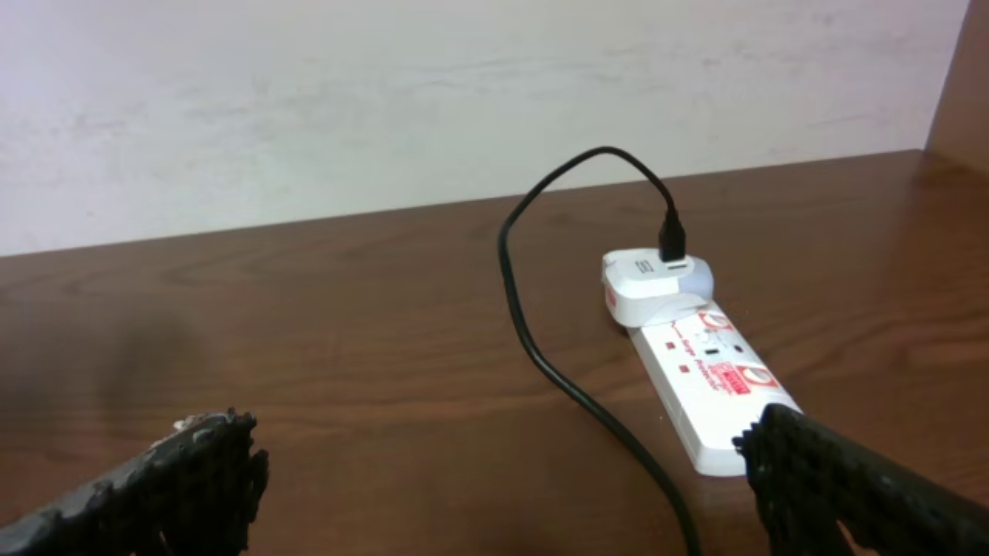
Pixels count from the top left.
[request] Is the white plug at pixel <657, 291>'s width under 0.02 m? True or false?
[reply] False.
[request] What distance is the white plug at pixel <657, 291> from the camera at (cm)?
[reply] It's about 33.6 cm away.
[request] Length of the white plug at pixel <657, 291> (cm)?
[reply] About 7.1 cm.
